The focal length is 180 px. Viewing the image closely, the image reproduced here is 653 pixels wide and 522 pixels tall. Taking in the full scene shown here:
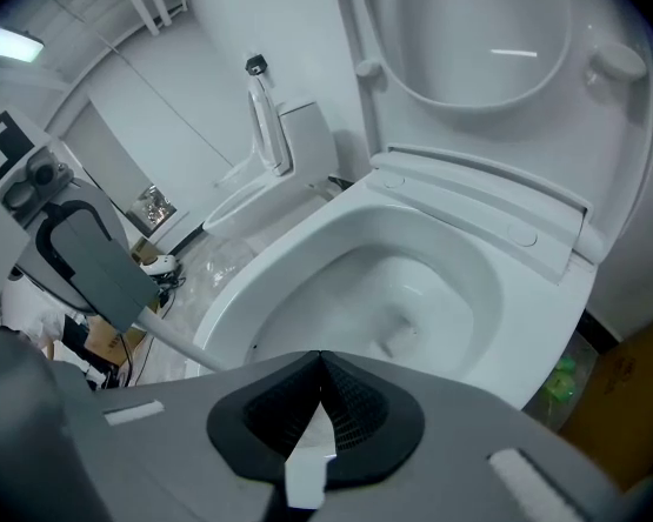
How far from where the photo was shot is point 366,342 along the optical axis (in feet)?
1.260

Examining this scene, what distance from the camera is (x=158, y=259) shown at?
1.458 metres

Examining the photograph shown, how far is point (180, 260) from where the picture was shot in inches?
74.81

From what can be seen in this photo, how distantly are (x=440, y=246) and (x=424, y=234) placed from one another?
0.098 ft

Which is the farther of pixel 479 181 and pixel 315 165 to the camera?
pixel 315 165

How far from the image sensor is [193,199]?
6.435ft

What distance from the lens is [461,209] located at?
0.177 meters

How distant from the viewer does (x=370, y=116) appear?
259 mm

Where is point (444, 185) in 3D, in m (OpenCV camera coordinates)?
(0.156, -0.100, 0.201)

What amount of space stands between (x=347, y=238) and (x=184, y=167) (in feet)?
8.348

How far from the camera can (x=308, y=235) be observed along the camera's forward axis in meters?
0.285

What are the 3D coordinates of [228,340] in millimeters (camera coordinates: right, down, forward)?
(-153, 126, 245)

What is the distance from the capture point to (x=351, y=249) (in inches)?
13.03

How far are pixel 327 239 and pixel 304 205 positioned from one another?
0.614 m

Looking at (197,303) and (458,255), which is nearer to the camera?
(458,255)

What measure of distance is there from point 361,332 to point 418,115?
0.414 meters

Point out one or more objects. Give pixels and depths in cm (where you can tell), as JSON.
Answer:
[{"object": "handle", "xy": [179, 345]}, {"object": "bowl", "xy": [415, 296], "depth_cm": 32.5}]

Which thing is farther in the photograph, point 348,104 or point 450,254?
point 348,104
